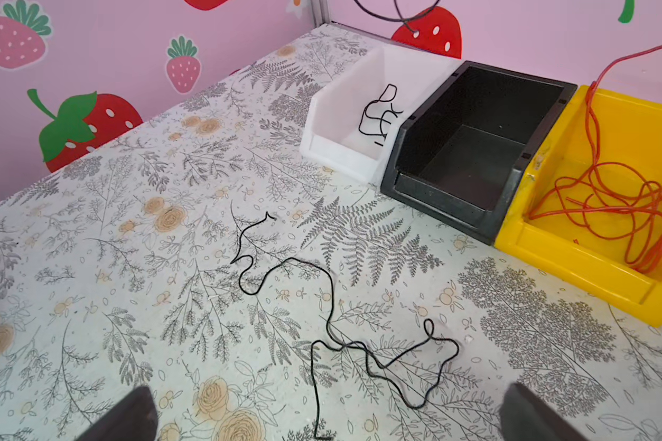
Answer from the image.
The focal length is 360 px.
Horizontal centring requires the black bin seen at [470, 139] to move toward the left.
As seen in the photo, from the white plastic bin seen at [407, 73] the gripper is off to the left.
